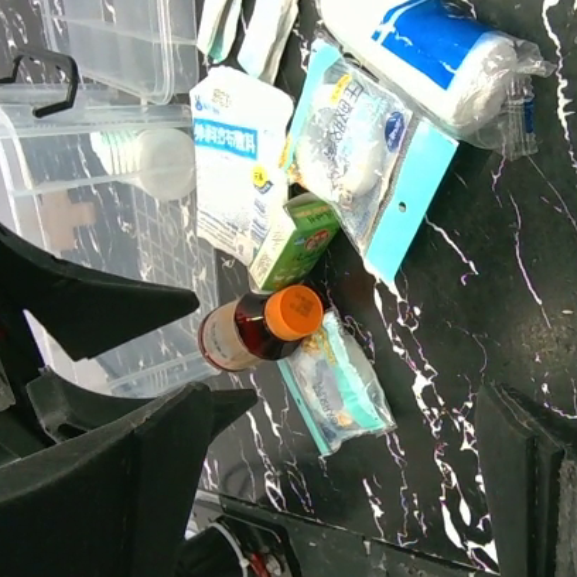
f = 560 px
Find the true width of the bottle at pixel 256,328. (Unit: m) Around 0.040 metres, I'd say.
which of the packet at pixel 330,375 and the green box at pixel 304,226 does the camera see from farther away I think the packet.
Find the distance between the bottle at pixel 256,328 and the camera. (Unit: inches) Estimated at 12.3 inches.
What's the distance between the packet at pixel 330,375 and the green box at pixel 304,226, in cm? ~9.1 centimetres
